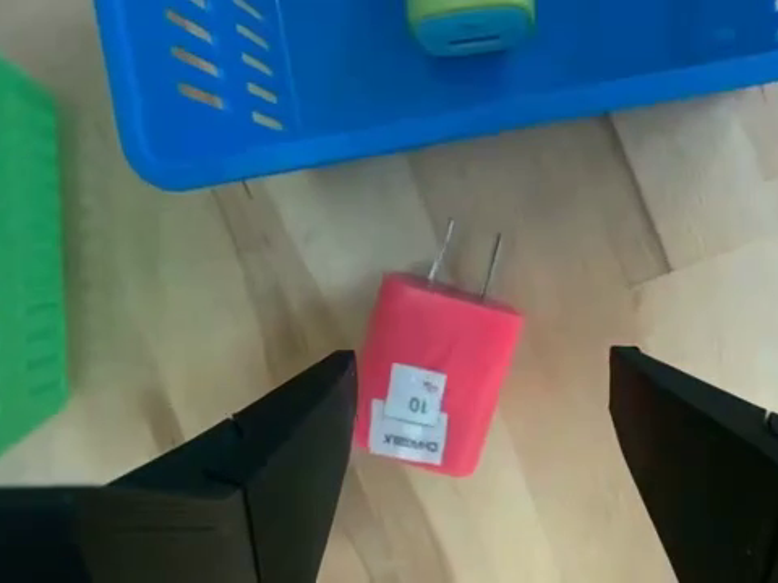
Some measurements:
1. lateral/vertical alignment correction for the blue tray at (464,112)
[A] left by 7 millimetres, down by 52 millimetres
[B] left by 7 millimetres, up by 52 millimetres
B
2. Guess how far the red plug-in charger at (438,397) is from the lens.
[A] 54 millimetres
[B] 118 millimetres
B
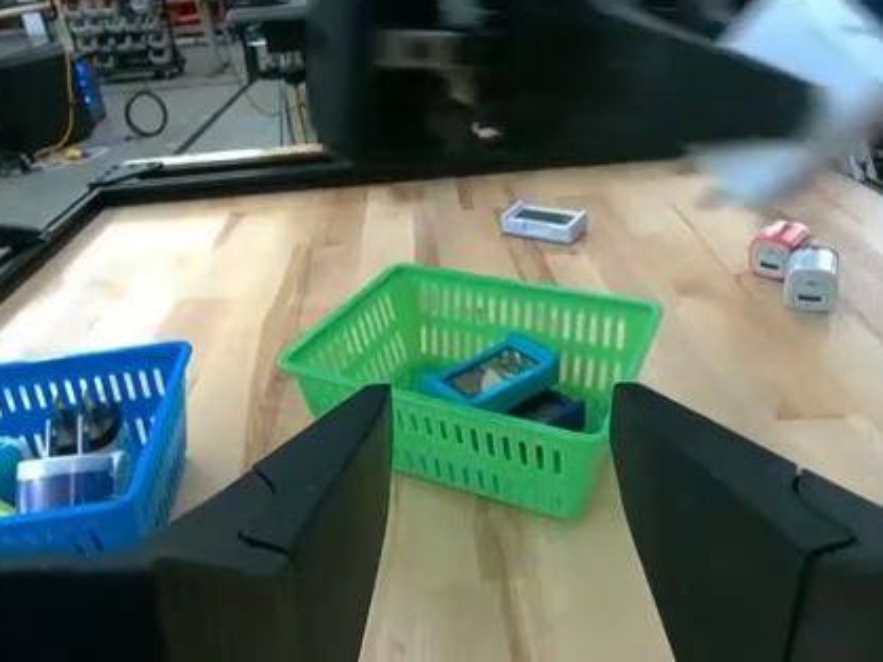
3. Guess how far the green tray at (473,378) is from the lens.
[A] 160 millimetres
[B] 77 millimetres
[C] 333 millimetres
C
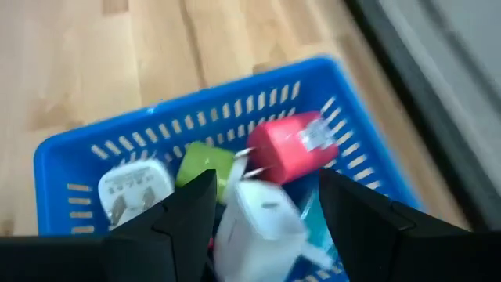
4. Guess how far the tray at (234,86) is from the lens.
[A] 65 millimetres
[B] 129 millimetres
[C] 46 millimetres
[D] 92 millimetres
B
